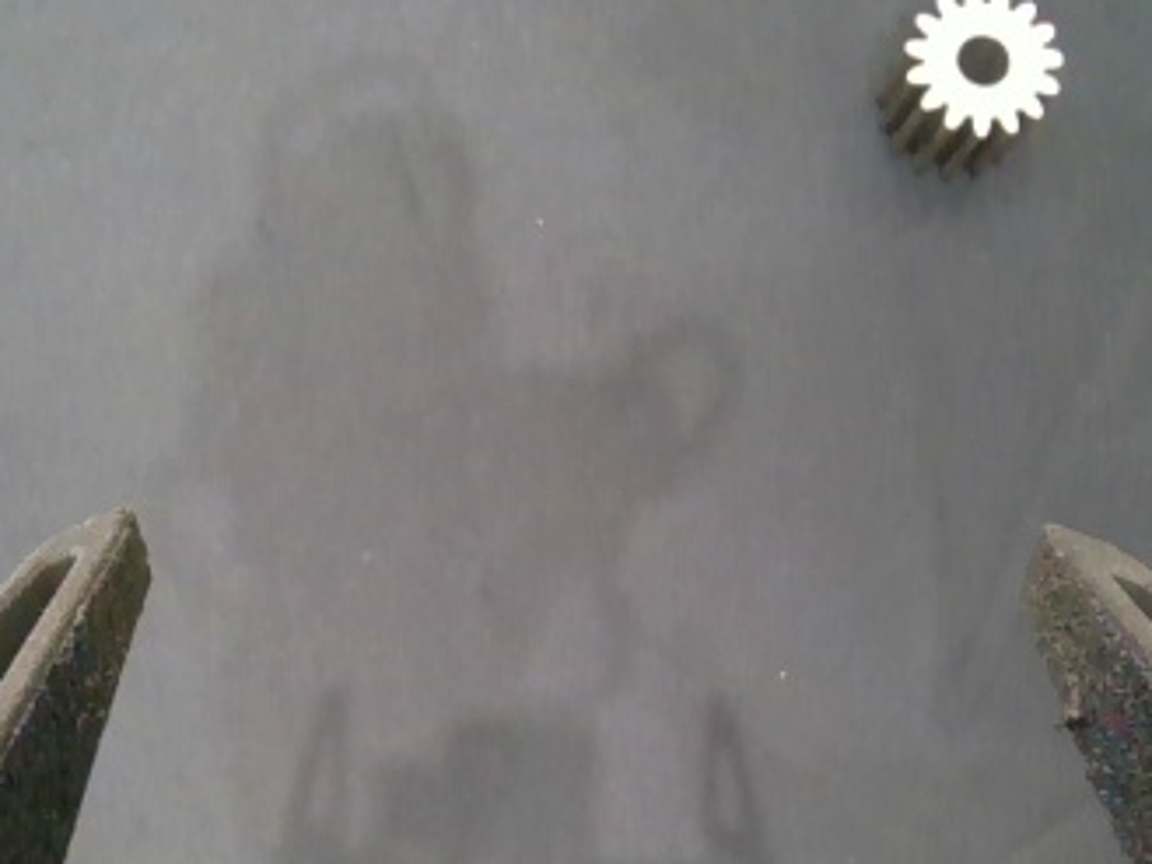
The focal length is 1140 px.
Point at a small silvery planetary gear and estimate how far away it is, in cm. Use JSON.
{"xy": [961, 99], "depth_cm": 30.7}
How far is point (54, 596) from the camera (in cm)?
10.7
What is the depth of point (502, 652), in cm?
32.1
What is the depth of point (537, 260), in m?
0.329
